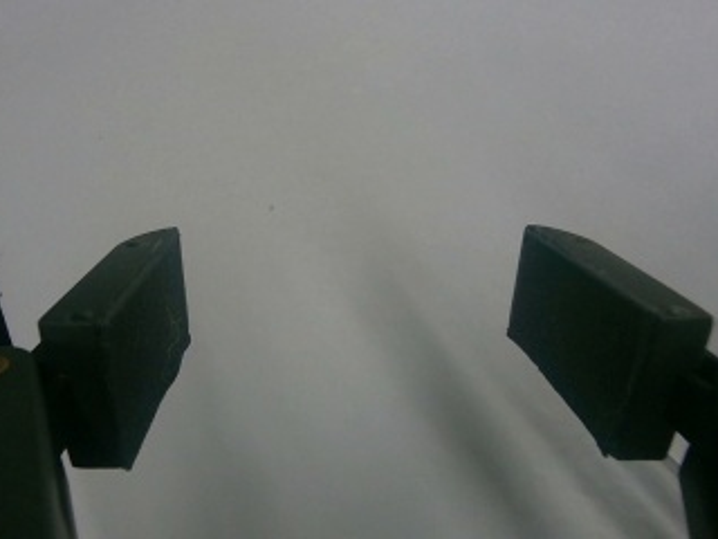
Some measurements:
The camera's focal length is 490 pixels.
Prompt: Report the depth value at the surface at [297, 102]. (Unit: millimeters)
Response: About 204 millimetres.

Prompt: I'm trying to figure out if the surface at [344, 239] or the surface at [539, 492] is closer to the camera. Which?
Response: The surface at [539, 492].

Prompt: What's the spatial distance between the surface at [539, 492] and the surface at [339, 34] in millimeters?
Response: About 192 millimetres.

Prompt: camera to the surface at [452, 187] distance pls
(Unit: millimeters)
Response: About 177 millimetres.

